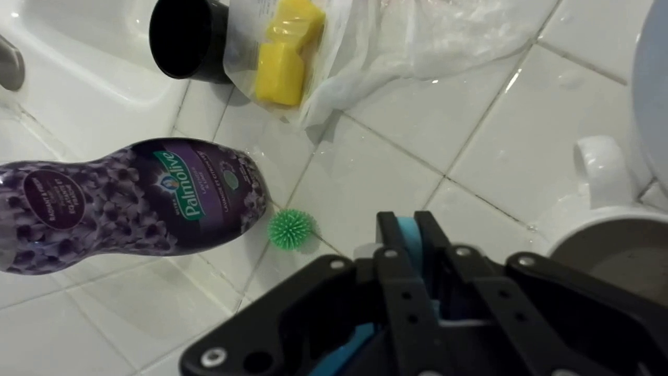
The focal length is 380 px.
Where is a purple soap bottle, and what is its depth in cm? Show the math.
Location: (165, 199)
Edges: (121, 149), (136, 254)
Size in the image = √((136 - 121)² + (254 - 149)²) = 106 px
Actual size ≈ 7.5 cm
Depth = focal length · actual size / size in the image = 380 · 7.5 / 106 = 26.9 cm
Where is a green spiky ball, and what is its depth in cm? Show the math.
Location: (290, 223)
Edges: (276, 246), (300, 211)
Size in the image = √((300 - 276)² + (246 - 211)²) = 42 px
Actual size ≈ 3.8 cm
Depth = focal length · actual size / size in the image = 380 · 3.8 / 42 = 34.4 cm
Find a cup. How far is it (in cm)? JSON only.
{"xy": [189, 21], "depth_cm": 34.5}
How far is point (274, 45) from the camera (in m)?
0.324
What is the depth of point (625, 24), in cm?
24.2
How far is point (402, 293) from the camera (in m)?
0.099
